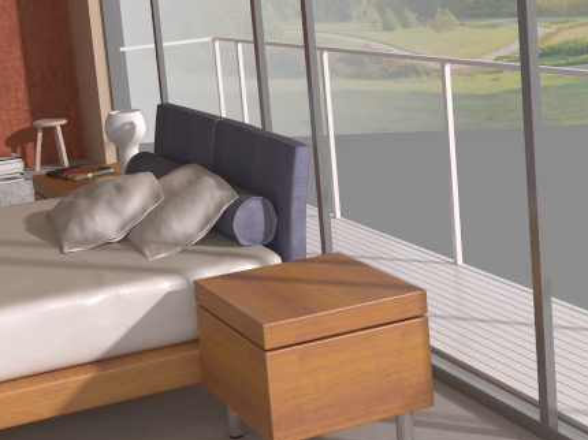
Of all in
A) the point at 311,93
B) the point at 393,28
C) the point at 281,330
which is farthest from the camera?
the point at 393,28

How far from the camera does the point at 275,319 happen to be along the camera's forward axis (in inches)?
145

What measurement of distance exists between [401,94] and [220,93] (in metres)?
16.6

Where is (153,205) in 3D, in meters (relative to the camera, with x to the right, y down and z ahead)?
(-0.56, -0.06, 4.81)

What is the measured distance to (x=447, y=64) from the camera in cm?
570

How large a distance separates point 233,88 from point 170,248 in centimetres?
2148

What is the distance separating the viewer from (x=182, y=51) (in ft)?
85.1

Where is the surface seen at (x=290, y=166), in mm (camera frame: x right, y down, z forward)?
(-13, -201, 4499)

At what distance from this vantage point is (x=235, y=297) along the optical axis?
3.94m

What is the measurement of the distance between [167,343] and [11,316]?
566 millimetres

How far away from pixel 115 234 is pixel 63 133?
4.12 metres

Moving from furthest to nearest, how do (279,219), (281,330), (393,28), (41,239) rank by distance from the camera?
(393,28) → (41,239) → (279,219) → (281,330)

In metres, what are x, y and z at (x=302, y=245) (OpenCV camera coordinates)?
(0.03, 0.09, 4.55)

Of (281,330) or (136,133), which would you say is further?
(136,133)

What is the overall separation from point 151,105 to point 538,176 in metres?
23.1

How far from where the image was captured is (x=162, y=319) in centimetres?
427

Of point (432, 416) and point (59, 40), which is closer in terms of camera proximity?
point (432, 416)

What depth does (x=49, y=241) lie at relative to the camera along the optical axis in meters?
4.95

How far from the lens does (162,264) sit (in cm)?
442

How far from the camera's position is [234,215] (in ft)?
14.9

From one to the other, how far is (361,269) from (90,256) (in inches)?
44.2

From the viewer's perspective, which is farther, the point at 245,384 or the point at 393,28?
the point at 393,28

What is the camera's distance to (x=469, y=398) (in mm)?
4444
